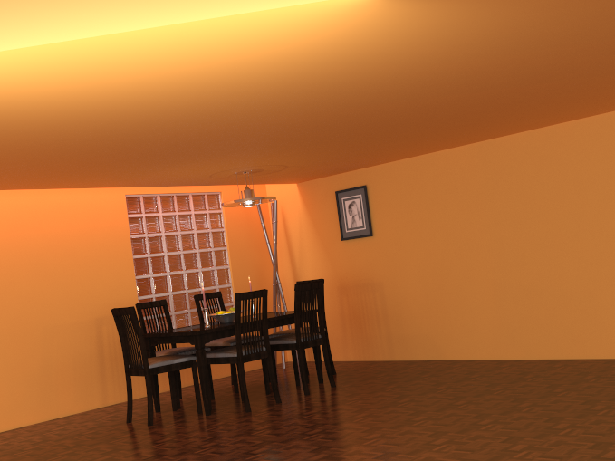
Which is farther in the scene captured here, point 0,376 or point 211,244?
point 211,244

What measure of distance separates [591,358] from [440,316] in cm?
129

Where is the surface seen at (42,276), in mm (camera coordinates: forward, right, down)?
(6137, -2051, 357)

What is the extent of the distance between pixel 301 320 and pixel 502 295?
64.1 inches

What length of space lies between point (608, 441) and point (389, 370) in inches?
118

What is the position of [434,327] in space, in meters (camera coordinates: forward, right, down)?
(6.73, 1.06, 0.81)

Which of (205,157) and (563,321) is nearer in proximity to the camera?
(205,157)

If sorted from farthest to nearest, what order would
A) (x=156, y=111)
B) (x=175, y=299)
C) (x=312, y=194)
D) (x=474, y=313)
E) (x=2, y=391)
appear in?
(x=312, y=194) > (x=175, y=299) > (x=474, y=313) > (x=2, y=391) > (x=156, y=111)

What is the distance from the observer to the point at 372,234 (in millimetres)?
7122

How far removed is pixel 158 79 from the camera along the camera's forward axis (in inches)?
122

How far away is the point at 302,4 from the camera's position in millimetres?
2454

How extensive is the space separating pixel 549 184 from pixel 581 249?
0.53m

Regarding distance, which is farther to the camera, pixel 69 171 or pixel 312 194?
pixel 312 194

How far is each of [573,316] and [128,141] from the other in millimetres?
3483

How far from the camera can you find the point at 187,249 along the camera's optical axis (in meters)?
7.21

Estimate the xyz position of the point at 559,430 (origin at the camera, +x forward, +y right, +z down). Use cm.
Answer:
(382, 119, 95)

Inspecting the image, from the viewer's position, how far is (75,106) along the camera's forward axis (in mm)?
3364

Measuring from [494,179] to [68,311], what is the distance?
11.4 ft

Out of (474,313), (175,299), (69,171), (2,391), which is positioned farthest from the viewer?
(175,299)

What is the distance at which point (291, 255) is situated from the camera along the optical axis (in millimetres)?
7822

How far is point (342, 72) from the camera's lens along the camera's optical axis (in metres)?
3.39

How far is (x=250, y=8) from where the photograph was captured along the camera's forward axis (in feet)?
7.94

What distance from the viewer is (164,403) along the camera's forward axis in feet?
20.3
